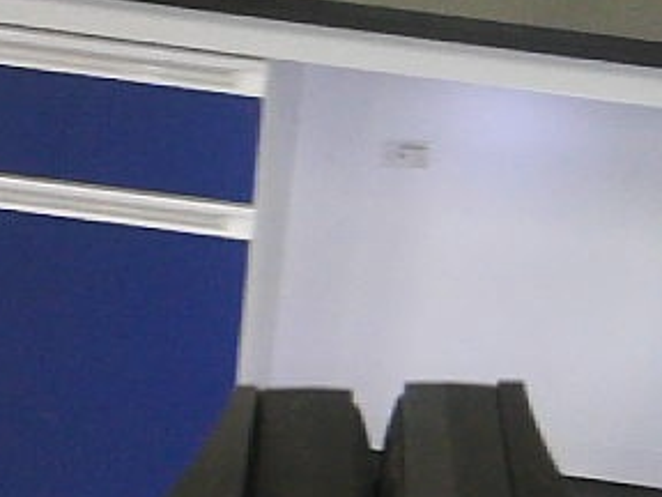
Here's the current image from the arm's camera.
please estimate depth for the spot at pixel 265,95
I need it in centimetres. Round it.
Approximately 104cm.
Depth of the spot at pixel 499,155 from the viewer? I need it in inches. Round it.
Looks like 56in.
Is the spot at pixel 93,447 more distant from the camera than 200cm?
No.
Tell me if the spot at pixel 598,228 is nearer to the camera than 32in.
No.
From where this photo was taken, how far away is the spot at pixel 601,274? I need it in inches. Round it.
Looks like 59in.
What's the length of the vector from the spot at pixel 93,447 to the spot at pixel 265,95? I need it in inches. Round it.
Just about 17in.
